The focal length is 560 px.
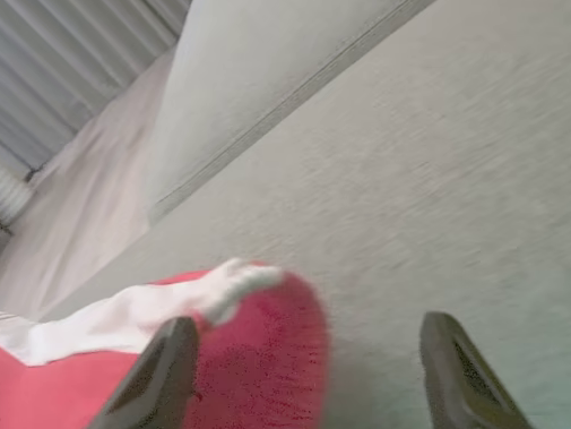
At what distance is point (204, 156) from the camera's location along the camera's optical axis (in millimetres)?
564

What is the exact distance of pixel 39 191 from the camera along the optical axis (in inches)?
131.73

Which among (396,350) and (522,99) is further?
(522,99)

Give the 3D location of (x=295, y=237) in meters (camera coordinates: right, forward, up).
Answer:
(0.004, 0.232, -0.010)

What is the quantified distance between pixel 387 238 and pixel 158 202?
0.43m

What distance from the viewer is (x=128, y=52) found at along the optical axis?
3.72 meters

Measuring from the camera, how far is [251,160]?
13.54 inches

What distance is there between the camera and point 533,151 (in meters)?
0.18

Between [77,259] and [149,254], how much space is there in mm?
1687

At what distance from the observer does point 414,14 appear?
48.9 cm

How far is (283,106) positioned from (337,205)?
31.9cm

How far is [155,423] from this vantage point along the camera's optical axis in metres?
0.08

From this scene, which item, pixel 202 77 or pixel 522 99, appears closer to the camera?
pixel 522 99

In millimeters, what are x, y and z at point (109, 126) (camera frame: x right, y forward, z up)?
(-994, 3263, 490)

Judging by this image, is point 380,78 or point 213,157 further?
point 213,157

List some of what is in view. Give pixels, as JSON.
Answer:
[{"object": "garment", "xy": [28, 425]}]

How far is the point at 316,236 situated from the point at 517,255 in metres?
0.09

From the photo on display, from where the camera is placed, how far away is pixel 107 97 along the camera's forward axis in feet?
12.64
